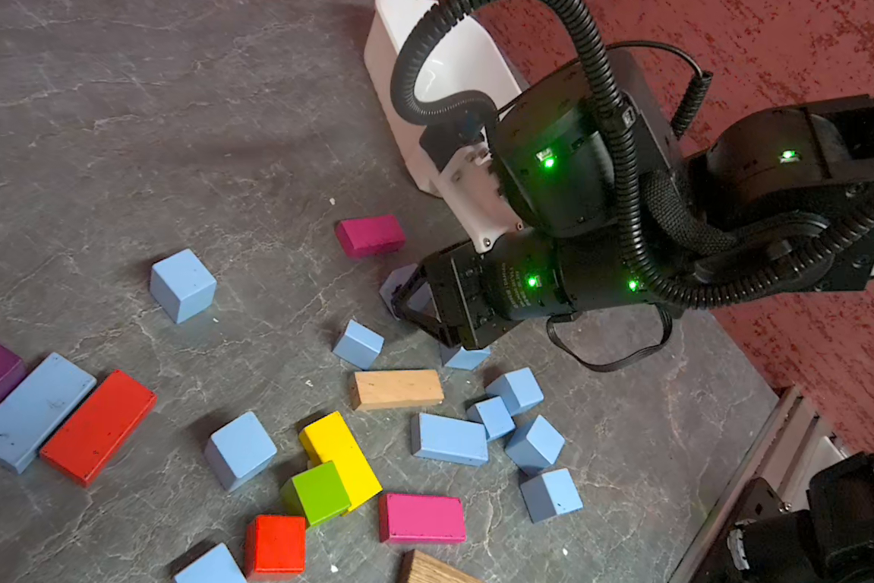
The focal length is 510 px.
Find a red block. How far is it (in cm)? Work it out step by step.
Pixel: (107, 417)
Opposite edges: (77, 408), (121, 444)
Apparent span = sqrt((121 - 77)^2 + (444 - 408)^2) = 57 px
Real span: about 3.2 cm
Depth = focal length * real span / apparent span = 510 * 3.2 / 57 = 28.6 cm
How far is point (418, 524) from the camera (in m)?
0.350
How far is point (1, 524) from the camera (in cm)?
26.7
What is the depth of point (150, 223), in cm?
38.6
